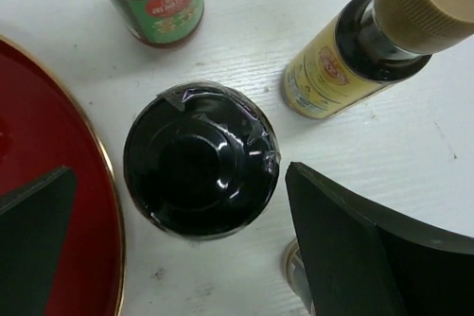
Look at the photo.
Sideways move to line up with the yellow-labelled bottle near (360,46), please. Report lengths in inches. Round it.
Just about 3 in to the right.
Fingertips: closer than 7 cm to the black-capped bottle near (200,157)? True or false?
true
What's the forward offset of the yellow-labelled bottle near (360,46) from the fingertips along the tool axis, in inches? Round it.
Approximately 1 in.
